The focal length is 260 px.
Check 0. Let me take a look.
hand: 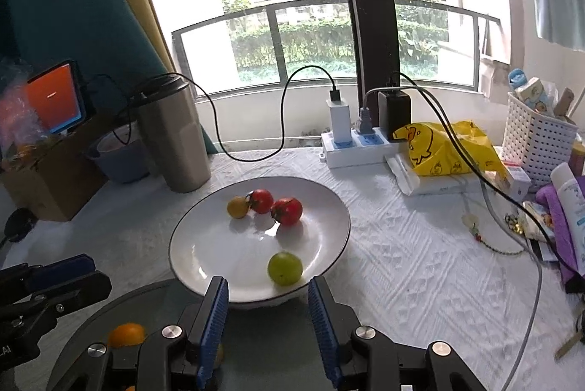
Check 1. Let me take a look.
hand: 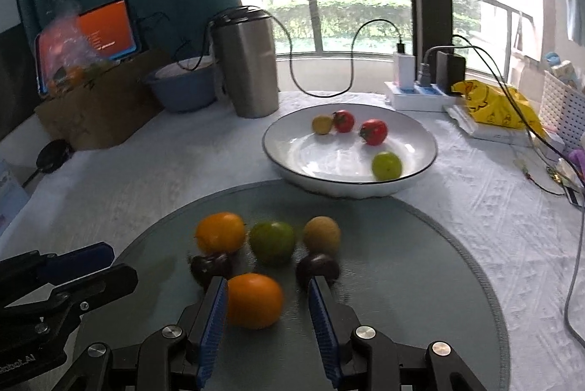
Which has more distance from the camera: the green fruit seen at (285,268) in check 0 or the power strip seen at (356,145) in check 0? the power strip
